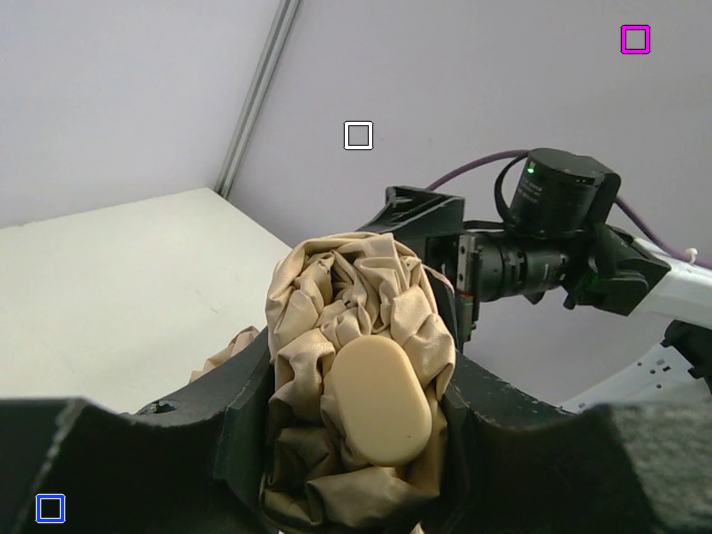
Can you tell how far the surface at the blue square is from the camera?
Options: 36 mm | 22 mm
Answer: 36 mm
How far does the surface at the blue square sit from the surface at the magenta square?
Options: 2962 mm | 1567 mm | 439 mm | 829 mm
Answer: 829 mm
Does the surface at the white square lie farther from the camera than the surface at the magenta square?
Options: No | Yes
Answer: Yes
